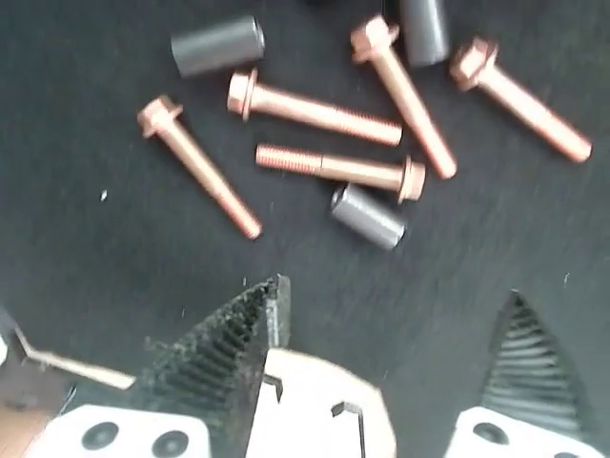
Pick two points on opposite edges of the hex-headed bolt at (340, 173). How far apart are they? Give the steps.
Actual span ≈ 7.4 cm
Edges: (263, 166), (423, 181)
Span in pixels = sqrt((423 - 263)^2 + (181 - 166)^2) = 161 px
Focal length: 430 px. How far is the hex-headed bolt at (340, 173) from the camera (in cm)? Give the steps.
Distance = focal length * actual span / span in pixels = 430 * 7.4 / 161 = 19.8 cm
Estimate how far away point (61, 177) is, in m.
0.212
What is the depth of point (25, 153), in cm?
20.6
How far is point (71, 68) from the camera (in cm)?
18.9
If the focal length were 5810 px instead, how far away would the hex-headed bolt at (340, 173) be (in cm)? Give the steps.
Distance = focal length * actual span / span in pixels = 5810 * 7.4 / 161 = 267.0 cm
